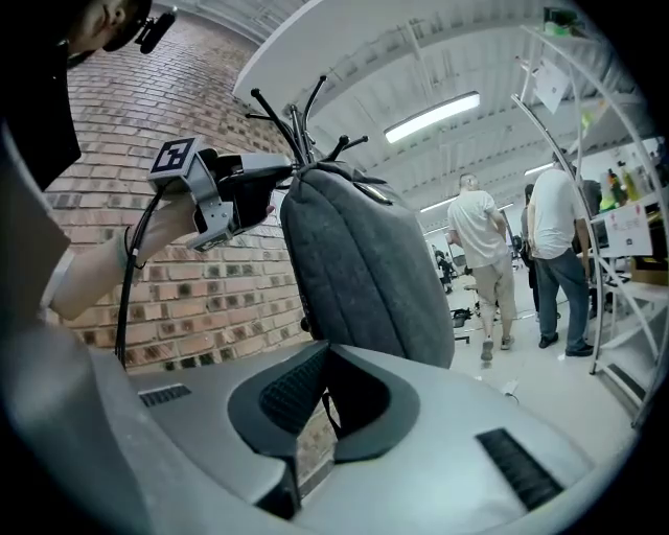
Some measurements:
Depth reading at the surface at (262, 351)? Tell me briefly.

54.6 cm or so.

In this image, which is closer: the dark grey bag or the surface at (432, 137)? Answer in a sentence.

The dark grey bag sits closer.

Tell me how far into the scene the surface at (414, 294) sits, measured from the camera. Tell me briefly.

15.2 cm, roughly.

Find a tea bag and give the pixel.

I don't see the tea bag anywhere in the frame.

